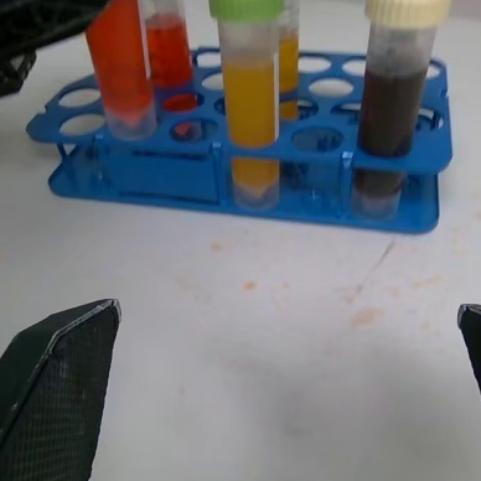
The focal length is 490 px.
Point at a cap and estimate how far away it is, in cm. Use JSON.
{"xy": [425, 17], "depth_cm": 19.9}
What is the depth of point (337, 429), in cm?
20.2
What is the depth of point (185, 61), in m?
0.310
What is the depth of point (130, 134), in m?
0.274
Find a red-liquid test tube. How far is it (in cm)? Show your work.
Location: (117, 36)
Edge pixels: (95, 73), (148, 64)
Size in the image = √((148 − 95)² + (73 − 64)²) = 54 px
True size ≈ 2.7 cm
Depth = focal length × true size ÷ size in the image = 490 × 2.7 ÷ 54 = 24.5 cm
